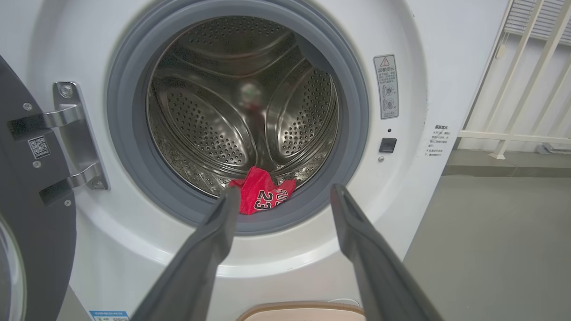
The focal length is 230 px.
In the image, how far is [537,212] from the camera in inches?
41.45

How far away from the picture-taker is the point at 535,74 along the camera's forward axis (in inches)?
50.72

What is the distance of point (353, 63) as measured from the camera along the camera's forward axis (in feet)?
0.922

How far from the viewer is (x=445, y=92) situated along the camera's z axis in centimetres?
29.3

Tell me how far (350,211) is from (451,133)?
1.058 ft

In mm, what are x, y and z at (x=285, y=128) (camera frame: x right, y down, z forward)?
(0, -91, 666)

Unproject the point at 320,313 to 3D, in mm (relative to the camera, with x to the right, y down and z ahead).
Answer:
(71, 311, 441)

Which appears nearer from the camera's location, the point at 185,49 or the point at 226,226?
the point at 226,226

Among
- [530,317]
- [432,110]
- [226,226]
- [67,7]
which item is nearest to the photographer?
[226,226]

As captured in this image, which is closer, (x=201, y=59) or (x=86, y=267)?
(x=86, y=267)

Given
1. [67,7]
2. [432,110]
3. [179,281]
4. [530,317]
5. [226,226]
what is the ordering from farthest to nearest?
1. [530,317]
2. [432,110]
3. [67,7]
4. [226,226]
5. [179,281]

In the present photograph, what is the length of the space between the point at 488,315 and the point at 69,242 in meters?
0.937

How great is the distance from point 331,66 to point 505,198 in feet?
4.770

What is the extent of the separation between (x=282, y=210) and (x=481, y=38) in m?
0.355

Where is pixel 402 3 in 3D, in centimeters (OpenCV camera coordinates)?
(12.7, -17.0, 24.7)

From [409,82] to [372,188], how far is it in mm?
164

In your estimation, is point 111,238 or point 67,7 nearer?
point 67,7

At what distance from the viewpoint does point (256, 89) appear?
628mm

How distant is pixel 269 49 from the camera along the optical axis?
56.1 centimetres

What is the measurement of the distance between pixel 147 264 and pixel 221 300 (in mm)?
152

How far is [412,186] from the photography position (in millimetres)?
352

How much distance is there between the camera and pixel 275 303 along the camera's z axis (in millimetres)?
433

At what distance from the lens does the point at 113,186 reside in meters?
0.311
